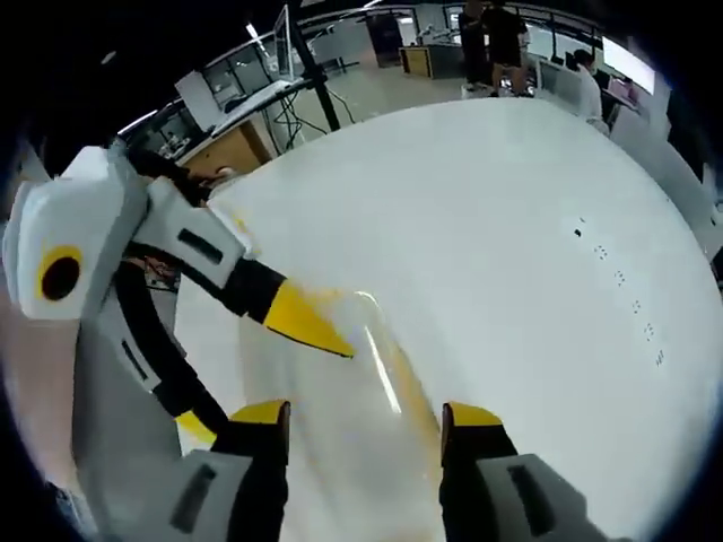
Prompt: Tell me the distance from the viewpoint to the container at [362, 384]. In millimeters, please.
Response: 199 mm

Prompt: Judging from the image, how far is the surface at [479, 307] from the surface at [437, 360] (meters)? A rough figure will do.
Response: 0.06 m

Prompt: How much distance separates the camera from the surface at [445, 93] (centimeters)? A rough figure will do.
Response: 233 cm

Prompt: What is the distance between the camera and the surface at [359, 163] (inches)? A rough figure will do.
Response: 15 in

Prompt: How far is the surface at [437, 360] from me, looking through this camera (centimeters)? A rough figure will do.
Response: 19 cm

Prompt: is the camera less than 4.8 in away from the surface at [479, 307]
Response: nope

